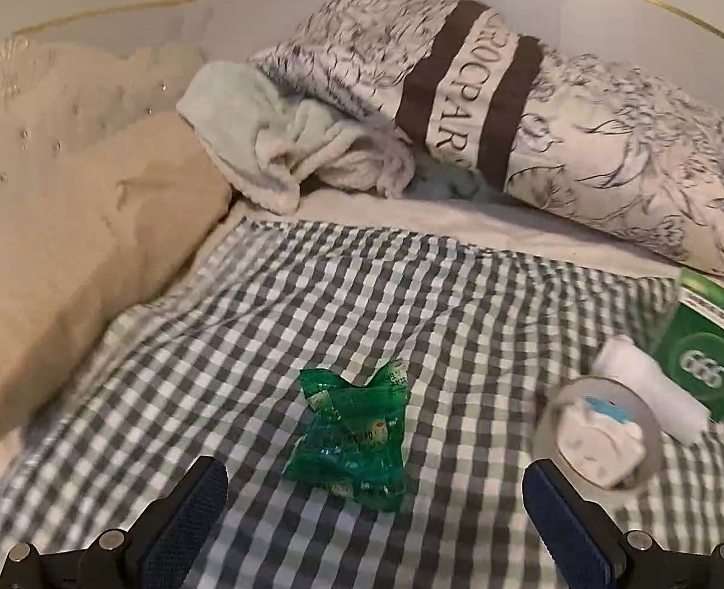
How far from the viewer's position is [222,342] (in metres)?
0.263

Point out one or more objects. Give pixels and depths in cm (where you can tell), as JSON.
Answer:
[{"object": "crumpled green packet", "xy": [353, 439], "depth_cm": 18.0}, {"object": "flower-patterned pillow", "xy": [603, 140], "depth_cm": 32.2}, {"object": "green box", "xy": [712, 353]}, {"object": "beige pillow", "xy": [72, 244], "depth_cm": 25.3}, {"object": "checked bedspread", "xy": [389, 317], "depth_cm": 29.2}, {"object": "white roll", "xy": [651, 384], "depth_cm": 19.0}]

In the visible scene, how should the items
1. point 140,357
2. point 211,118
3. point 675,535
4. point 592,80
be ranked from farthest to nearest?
point 211,118 > point 592,80 > point 140,357 > point 675,535

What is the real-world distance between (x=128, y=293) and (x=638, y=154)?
52.3 centimetres

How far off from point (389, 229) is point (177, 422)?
11.07 inches

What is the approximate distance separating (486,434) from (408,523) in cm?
7.2

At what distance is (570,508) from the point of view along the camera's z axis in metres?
0.068

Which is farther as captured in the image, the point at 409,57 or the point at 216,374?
the point at 409,57

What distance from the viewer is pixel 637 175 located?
1.042ft

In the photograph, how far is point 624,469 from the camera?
14.0 centimetres

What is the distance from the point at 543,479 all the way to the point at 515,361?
0.175 meters

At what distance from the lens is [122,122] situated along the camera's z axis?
0.901m

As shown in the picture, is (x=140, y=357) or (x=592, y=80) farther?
(x=592, y=80)

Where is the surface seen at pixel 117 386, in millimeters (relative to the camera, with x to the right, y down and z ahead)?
(-168, 55, 213)

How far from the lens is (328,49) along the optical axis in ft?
1.370

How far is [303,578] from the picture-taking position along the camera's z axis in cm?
13.7

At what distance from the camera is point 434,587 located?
13.2 centimetres

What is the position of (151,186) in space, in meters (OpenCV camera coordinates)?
(-0.232, -0.128, 0.362)
